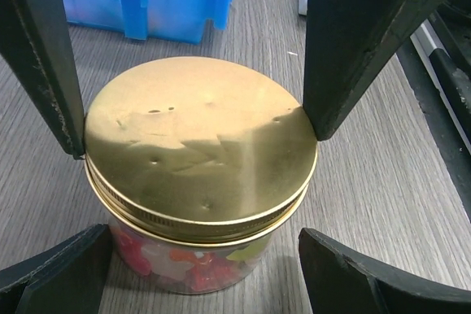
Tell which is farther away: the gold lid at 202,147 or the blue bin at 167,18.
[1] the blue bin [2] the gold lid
1
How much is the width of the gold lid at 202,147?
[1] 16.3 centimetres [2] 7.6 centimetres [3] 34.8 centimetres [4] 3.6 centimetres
2
